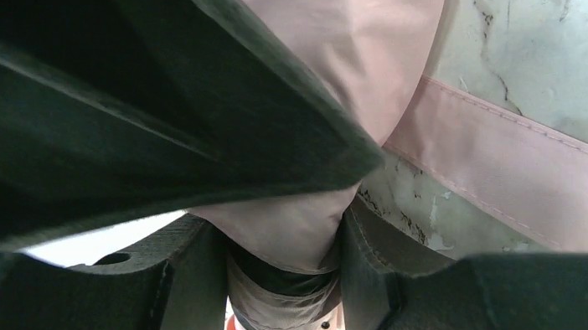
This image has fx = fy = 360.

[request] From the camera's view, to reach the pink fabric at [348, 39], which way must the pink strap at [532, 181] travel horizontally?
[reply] left
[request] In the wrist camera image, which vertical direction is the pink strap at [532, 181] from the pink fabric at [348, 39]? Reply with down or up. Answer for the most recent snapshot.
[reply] down
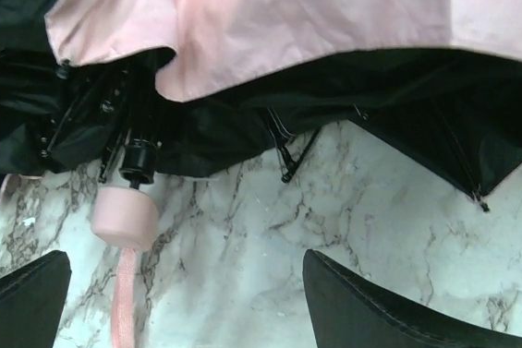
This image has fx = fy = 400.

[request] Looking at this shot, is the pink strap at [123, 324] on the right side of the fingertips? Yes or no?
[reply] no
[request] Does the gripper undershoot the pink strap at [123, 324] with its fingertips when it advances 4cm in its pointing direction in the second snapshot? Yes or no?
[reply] no
